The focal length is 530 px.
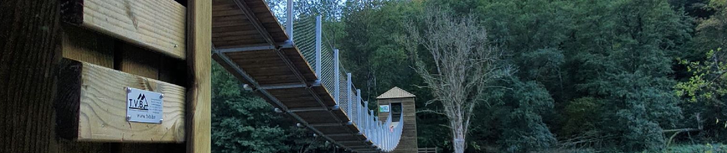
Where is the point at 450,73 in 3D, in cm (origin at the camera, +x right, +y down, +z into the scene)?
(277, -10, 1702)

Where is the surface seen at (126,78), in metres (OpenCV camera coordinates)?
(-0.35, 0.00, 0.77)

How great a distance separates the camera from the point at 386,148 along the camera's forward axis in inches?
404

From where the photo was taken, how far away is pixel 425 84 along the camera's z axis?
21104 millimetres

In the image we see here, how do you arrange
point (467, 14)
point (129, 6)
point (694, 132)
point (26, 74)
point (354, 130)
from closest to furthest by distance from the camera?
point (26, 74)
point (129, 6)
point (354, 130)
point (694, 132)
point (467, 14)

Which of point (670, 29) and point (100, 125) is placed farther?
point (670, 29)

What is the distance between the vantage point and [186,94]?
36.5 inches

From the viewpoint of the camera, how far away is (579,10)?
20174 mm

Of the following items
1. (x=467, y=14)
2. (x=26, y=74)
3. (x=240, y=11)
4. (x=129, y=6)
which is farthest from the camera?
(x=467, y=14)

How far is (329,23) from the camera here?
21821 millimetres

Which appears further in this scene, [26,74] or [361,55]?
[361,55]

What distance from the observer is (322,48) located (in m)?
6.12

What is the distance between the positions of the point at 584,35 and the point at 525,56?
2534mm

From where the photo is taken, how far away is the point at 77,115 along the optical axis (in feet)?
2.15

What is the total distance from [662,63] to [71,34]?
62.6 feet

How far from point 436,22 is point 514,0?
5107 millimetres

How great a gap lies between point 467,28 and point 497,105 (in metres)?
3.25

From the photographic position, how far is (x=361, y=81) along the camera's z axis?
890 inches

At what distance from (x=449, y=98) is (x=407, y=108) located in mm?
3883

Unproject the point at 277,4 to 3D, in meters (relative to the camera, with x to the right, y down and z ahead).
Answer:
(-0.79, -0.67, 4.87)

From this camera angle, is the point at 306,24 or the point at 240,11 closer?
the point at 240,11

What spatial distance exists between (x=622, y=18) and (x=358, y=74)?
1014 centimetres

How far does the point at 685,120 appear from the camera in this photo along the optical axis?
56.9 feet
